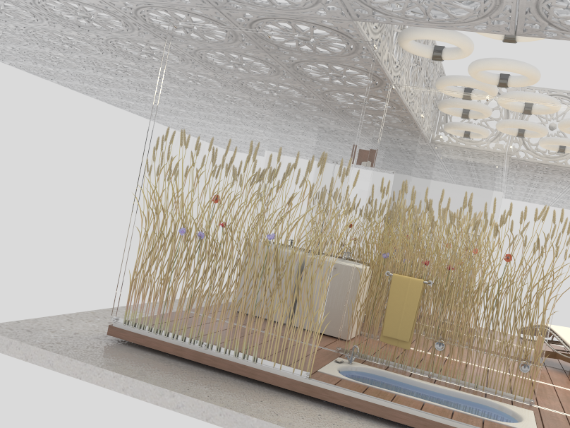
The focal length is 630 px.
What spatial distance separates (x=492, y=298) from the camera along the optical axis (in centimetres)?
553

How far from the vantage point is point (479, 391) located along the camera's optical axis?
217 inches

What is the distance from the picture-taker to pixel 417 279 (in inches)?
223

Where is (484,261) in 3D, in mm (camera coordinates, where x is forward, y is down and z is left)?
(5571, 425, -1776)

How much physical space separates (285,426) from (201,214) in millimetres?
1855

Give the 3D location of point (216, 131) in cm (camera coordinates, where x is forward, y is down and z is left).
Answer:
(512, -67, 56)

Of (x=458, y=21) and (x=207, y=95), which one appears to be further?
(x=207, y=95)

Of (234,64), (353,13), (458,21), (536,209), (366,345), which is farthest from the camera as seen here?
(366,345)

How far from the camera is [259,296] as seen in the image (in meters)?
4.91

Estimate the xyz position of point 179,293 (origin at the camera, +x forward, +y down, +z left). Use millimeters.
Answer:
(5136, 653, 868)

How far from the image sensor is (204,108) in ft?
16.9

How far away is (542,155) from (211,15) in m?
3.16

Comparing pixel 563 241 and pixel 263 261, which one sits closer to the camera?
pixel 263 261

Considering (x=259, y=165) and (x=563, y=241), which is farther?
(x=563, y=241)

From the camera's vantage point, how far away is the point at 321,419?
4.40 m

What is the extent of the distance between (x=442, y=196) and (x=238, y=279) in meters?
2.07

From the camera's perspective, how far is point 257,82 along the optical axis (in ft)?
16.5

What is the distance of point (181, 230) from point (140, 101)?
25.8 ft

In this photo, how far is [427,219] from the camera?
576 cm

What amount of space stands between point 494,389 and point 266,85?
10.8 feet

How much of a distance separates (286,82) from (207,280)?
1.71 metres

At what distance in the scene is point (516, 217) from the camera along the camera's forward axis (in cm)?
551

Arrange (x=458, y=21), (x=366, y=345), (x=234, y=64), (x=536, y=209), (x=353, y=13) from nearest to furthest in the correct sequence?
(x=458, y=21)
(x=353, y=13)
(x=234, y=64)
(x=536, y=209)
(x=366, y=345)
